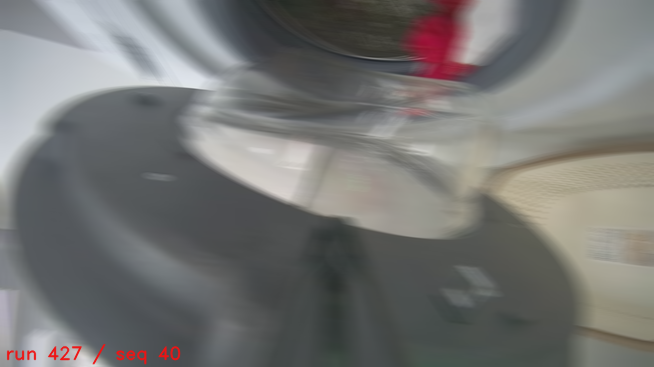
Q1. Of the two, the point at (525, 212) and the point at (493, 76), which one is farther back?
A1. The point at (525, 212)

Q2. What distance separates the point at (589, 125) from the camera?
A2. Around 0.275 m

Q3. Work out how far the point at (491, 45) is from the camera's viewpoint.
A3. Around 0.254 m

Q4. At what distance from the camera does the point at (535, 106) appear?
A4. Around 0.293 m

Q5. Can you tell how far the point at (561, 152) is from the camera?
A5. Around 0.370 m

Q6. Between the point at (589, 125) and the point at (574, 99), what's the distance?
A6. Around 0.058 m

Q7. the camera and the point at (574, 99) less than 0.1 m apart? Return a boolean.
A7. False

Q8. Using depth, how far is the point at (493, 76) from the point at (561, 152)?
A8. Around 0.218 m

